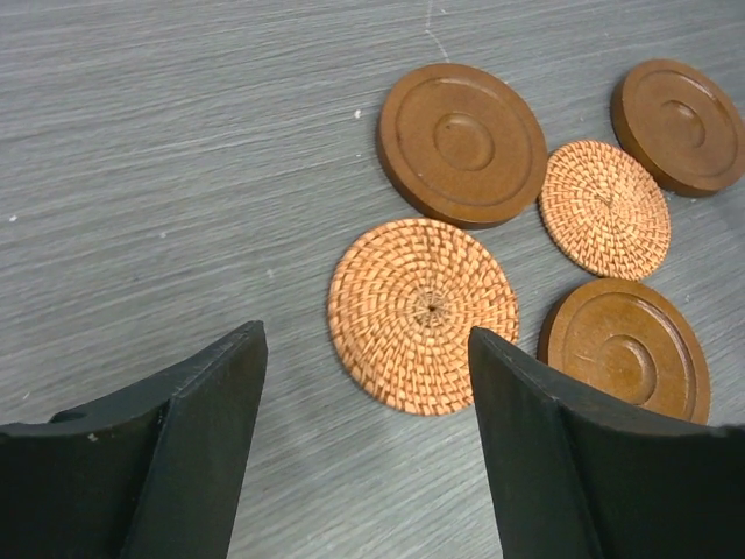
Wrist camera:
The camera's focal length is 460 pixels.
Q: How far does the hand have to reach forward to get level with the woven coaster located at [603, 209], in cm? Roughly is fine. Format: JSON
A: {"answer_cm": 14}
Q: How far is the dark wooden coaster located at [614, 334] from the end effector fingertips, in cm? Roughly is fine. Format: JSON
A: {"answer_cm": 18}
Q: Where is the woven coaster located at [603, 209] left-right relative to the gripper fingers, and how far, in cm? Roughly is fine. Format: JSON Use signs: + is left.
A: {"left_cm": -15}
